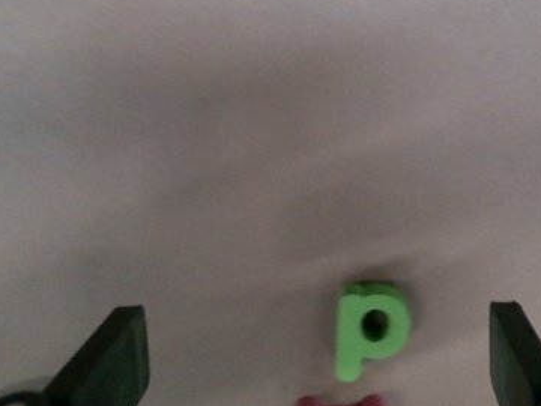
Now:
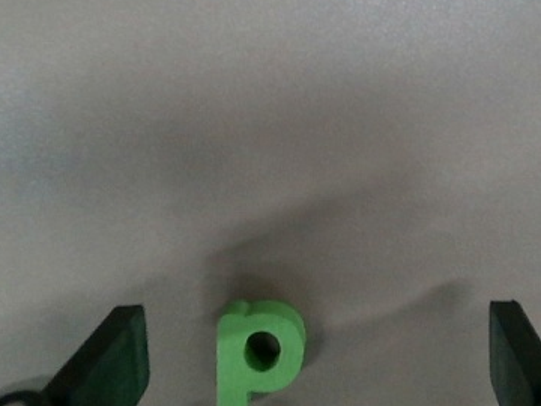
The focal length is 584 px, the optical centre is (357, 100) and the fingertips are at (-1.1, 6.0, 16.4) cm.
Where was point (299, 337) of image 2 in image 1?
[406, 314]
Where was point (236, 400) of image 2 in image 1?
[352, 364]
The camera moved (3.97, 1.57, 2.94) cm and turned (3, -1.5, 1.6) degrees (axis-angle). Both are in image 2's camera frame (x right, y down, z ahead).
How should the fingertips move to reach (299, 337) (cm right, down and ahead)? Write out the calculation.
Match in image 1: (406, 314)
Lens distortion: small
With the camera's turn undone = (406, 314) rotated by (-3, 1.5, -1.6) degrees = (429, 348)
Shift in x = 429 − 299 = 130 px
Pixels from centre = 429 − 357 = 72 px
Depth = (focal length × move right − pixels from centre × move ahead) / shift = (584 × 3.97 − 72 × 2.94) / 130 = (2318.48 − 211.68) / 130 = 2106.8 / 130 = 16.2 cm
Right of the camera = (x − centre x) × depth / focal length = (299 − 357) × 16.2 / 584 = -1.6 cm
Down from the camera = (y − centre y) × depth / focal length = (337 − 100) × 16.2 / 584 = 6.6 cm
Offset = (right, down, depth) − fingertips = (-1.6, 6.6, 16.2) − (-1.1, 6.0, 16.4) = (-0.5, 0.6, -0.2) cm
Between the fingers? yes
